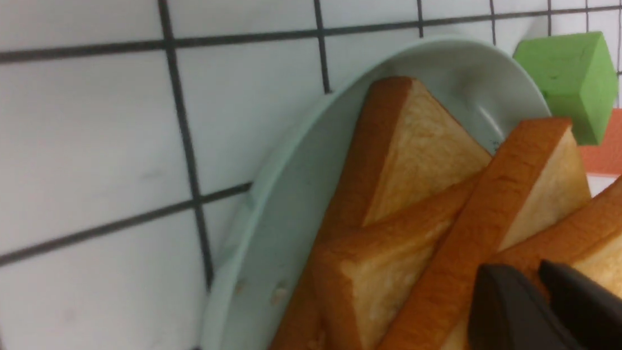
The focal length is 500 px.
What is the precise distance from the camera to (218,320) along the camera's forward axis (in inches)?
4.96

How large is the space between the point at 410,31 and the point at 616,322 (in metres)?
0.12

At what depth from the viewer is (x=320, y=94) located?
0.16 metres

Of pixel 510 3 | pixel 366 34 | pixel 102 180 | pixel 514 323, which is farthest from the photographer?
pixel 510 3

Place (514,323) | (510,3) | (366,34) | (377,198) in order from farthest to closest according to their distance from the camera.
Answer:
(510,3), (366,34), (377,198), (514,323)

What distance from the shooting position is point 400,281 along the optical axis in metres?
0.13

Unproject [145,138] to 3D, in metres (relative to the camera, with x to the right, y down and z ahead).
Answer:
(-0.039, -0.009, 0.121)

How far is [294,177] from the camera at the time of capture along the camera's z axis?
0.15 m

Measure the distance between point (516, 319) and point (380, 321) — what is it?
4.0cm

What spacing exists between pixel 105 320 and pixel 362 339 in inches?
2.39

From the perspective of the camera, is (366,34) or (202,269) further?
(366,34)

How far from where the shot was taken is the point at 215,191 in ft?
0.44

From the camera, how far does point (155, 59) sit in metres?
0.12

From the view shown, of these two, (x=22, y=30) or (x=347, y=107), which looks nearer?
(x=22, y=30)

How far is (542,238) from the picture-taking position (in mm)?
127

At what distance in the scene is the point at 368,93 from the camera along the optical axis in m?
0.16

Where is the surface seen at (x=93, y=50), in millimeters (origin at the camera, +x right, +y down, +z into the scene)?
(-47, -27, 112)

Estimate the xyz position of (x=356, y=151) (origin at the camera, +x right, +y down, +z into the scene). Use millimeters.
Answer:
(14, -7, 153)

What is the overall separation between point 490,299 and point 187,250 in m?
0.07

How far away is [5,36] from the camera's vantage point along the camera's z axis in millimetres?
101

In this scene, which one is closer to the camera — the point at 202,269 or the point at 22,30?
the point at 22,30

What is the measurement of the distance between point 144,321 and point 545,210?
108mm

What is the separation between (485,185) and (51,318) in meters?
0.11
